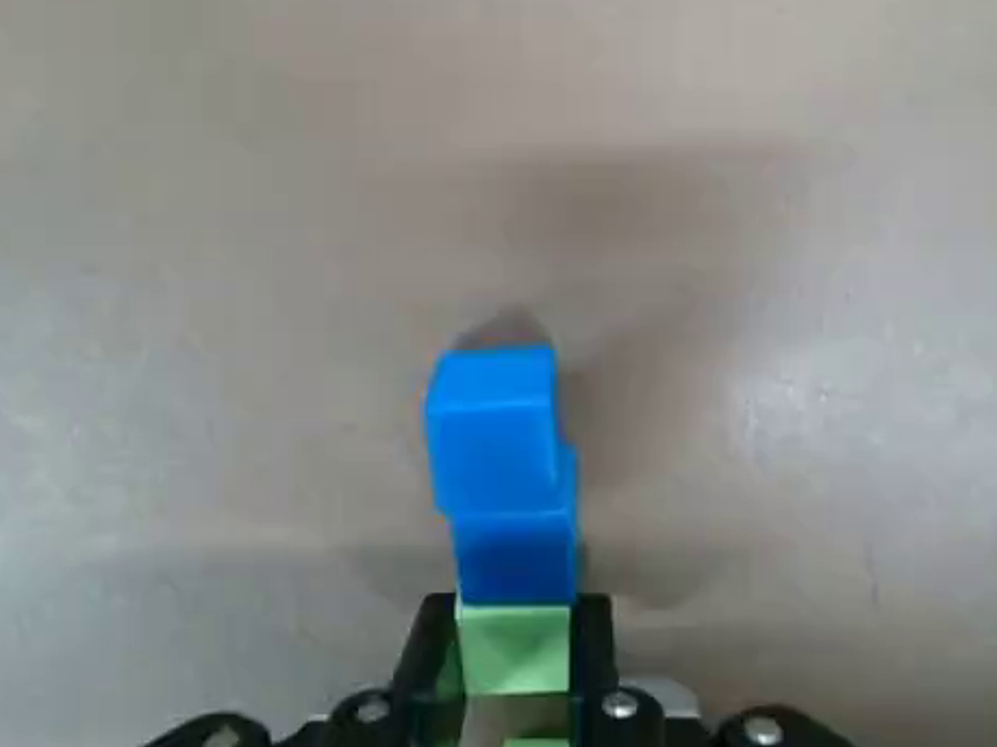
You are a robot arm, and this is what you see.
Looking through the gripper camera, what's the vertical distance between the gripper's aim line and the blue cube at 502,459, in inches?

Up 1.6 in.

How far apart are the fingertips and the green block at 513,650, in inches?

Approx. 0.8 in.

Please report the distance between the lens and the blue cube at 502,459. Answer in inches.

Approx. 4.6 in.

